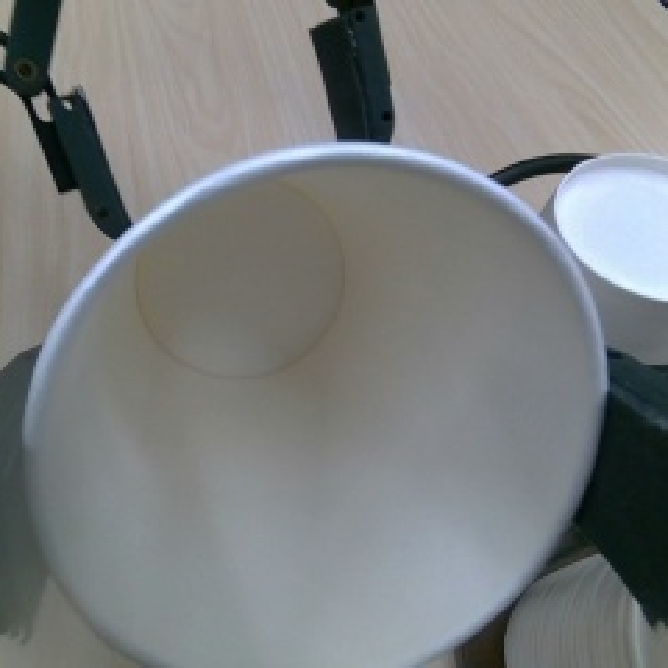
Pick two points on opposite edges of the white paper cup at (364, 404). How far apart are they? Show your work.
Real size ~ 7.2 cm
Edge pixels: (29, 404), (602, 404)
Apparent size = 602 - 29 = 573 px
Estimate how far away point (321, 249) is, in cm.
13.7
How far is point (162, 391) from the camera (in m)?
0.132
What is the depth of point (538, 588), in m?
0.227
